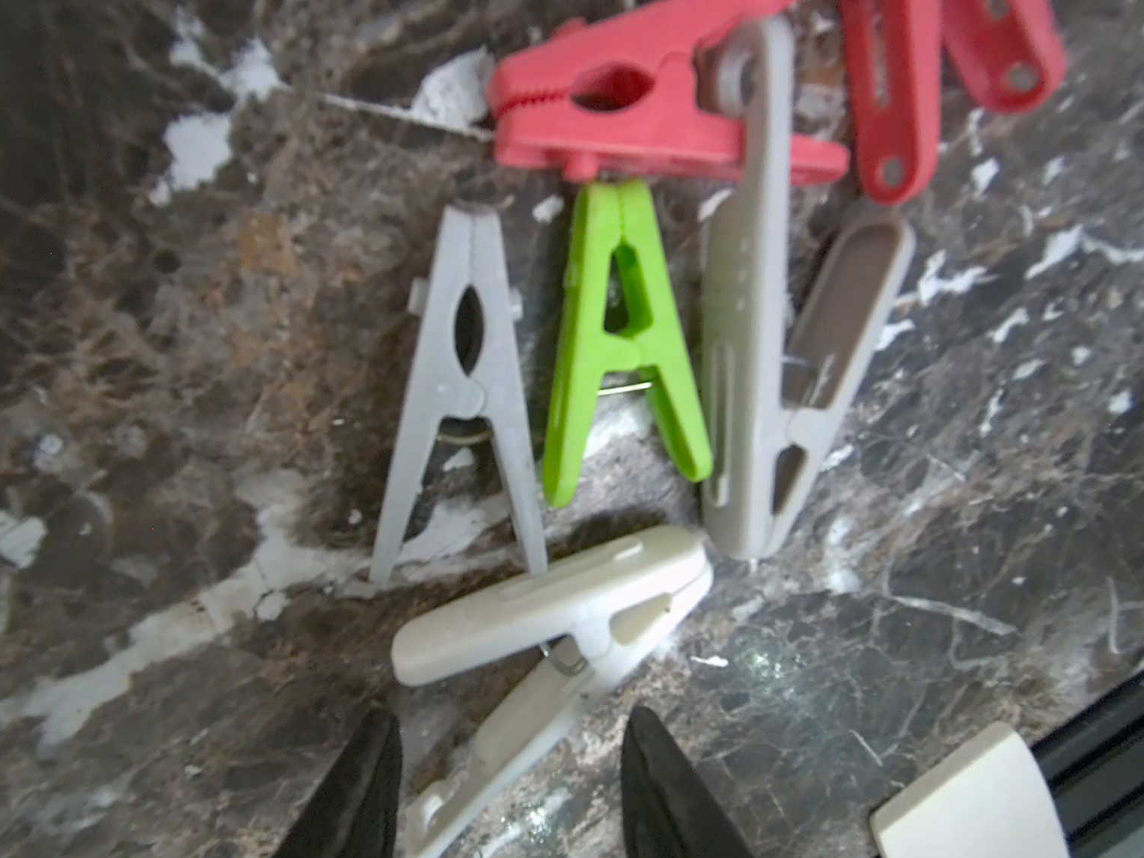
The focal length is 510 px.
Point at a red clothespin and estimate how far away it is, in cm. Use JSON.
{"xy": [1000, 35], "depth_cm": 8.3}
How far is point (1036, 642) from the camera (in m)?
0.135
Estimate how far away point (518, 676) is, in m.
0.106
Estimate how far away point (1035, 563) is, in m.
0.127
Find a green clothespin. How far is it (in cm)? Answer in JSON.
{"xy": [614, 224], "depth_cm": 7.7}
